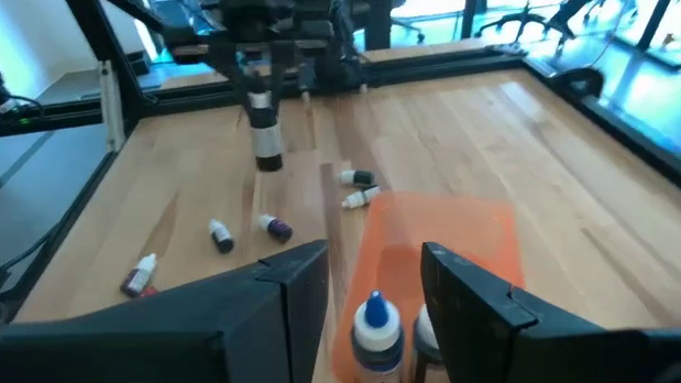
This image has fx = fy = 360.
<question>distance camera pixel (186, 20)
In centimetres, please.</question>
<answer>Approx. 38.5 cm.</answer>
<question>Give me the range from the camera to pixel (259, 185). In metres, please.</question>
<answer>Approx. 0.468 m.</answer>
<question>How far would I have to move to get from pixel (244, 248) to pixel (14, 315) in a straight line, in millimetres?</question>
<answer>Approx. 223 mm.</answer>
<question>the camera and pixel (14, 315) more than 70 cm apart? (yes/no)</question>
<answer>No.</answer>
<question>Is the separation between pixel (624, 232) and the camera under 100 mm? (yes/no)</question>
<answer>No.</answer>
